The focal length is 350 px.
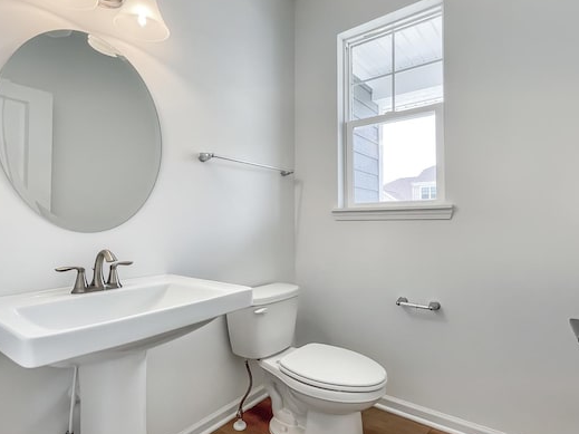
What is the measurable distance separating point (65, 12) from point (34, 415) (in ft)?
4.58

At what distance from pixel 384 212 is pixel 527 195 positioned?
25.6 inches

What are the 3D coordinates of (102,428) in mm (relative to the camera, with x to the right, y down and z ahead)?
(-596, 674, 1102)

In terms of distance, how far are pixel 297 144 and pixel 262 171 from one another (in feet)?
1.25

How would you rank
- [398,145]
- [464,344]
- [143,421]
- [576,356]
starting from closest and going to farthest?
[143,421]
[576,356]
[464,344]
[398,145]

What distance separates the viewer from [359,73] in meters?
2.17

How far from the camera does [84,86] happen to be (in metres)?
1.30

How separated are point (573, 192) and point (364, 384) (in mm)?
1161

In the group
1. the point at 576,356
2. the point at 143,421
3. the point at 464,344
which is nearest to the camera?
the point at 143,421

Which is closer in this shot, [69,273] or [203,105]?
[69,273]

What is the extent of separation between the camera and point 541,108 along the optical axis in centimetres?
149

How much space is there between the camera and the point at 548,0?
1.48 m

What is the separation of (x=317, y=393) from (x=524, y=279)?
3.38ft

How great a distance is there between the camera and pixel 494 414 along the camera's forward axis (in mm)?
1609

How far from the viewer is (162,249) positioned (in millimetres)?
1518

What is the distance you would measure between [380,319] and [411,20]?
168cm

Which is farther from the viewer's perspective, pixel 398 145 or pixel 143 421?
pixel 398 145

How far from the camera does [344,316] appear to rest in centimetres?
206

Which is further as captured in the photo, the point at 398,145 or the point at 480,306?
the point at 398,145

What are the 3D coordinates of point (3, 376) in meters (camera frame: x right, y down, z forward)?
(-0.90, 0.50, 1.09)

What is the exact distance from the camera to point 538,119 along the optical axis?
1497 millimetres

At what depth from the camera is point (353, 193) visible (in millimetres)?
2119

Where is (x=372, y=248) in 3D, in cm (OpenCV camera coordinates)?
(47, 18, 196)
